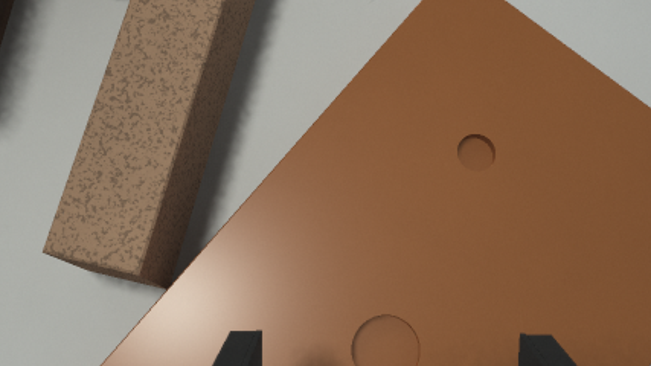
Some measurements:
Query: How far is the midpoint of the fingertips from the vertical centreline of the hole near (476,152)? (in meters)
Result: 0.080 metres
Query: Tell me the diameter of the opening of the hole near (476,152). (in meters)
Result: 0.014 metres
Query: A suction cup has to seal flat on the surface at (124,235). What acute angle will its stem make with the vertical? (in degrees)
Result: 0 degrees
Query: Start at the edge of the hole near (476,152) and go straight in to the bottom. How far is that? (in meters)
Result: 0.005 metres
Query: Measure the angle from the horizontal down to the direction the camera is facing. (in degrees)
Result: 75 degrees
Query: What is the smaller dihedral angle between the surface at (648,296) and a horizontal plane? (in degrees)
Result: 0 degrees
